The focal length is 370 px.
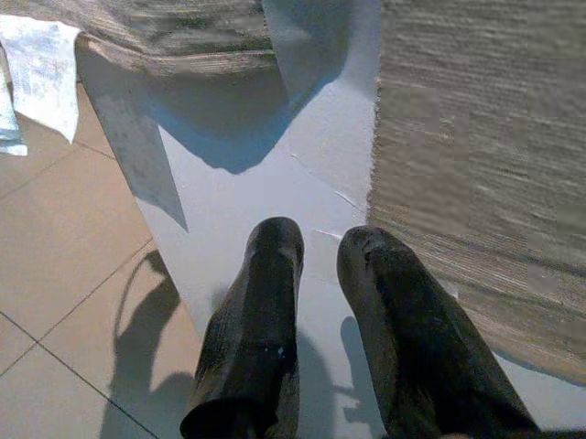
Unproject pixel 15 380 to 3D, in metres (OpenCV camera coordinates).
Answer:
(-0.550, 0.322, 0.726)

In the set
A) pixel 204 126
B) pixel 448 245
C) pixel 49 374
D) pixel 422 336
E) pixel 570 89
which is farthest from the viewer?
pixel 49 374

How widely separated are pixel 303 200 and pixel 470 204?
0.274ft

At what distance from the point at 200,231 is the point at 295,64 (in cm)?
18.1

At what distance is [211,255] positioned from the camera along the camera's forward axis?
29.8 centimetres

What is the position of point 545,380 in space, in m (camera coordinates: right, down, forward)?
(0.113, 0.073, 0.166)

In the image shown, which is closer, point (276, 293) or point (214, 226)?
point (276, 293)

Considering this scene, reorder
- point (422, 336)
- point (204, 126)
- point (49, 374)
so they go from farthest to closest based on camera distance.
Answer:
1. point (49, 374)
2. point (204, 126)
3. point (422, 336)

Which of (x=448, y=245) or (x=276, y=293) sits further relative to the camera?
(x=448, y=245)

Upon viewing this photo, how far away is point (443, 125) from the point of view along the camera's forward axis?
0.357ft

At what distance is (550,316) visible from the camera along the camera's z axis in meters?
0.138

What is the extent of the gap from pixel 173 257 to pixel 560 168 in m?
0.321

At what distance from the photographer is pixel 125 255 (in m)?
0.918

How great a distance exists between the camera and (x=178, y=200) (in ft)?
0.885

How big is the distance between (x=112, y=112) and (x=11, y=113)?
5.3 cm

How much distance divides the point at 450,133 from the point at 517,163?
2.0 cm

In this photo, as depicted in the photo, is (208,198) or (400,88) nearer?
(400,88)

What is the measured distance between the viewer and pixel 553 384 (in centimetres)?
16.5

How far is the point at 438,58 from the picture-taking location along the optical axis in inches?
3.81

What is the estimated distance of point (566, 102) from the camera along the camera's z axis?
0.288 ft

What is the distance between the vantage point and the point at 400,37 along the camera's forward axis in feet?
0.323

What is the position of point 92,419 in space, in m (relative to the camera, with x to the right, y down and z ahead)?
(-0.370, 0.372, 0.677)

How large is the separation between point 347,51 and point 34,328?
3.080 feet
